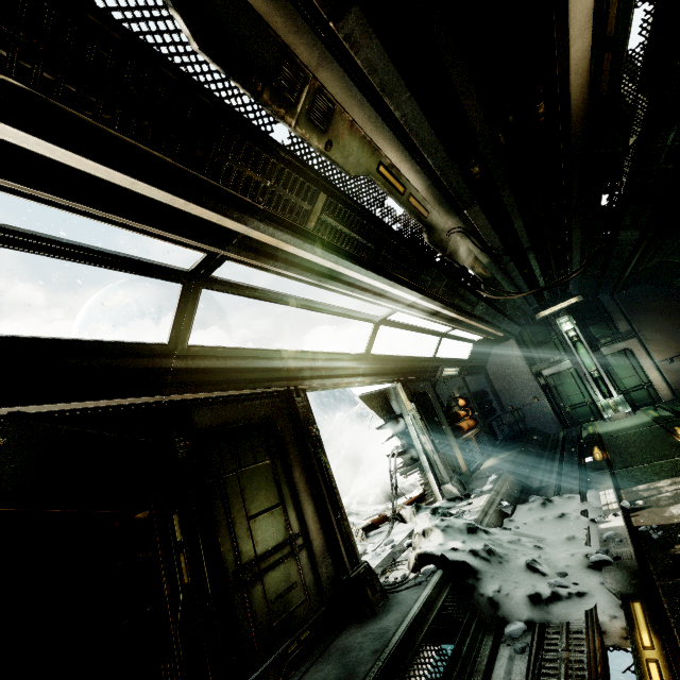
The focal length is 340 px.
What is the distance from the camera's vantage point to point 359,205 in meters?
3.43

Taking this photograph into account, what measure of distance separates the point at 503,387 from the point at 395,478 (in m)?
9.56

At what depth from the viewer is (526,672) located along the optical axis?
2828 millimetres

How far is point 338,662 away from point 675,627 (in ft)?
9.34

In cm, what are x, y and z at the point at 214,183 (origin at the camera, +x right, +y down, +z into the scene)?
(-85, -106, 230)

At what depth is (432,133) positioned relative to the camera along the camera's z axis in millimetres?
3668

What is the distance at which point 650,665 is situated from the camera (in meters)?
2.49

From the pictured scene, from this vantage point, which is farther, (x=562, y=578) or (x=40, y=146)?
(x=562, y=578)

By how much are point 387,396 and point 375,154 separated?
5.88 m

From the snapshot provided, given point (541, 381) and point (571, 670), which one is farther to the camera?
point (541, 381)

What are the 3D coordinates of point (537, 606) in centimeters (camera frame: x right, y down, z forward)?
(201, 271, 346)

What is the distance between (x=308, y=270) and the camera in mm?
3674

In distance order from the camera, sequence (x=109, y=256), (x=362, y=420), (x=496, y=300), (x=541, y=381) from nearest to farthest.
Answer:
(x=109, y=256), (x=496, y=300), (x=541, y=381), (x=362, y=420)

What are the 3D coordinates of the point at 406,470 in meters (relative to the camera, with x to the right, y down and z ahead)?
(1.44, 2.82, 7.36)

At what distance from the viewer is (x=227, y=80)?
2.14 m

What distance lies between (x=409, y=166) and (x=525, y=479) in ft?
24.9

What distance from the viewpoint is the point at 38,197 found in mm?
1937

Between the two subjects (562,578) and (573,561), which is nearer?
(562,578)

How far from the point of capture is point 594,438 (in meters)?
10.1

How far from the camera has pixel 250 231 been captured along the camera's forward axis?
278 cm

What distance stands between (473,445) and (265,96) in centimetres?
1013

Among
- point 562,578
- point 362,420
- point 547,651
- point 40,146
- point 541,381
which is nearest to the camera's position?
point 40,146

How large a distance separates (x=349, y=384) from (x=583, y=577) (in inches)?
153
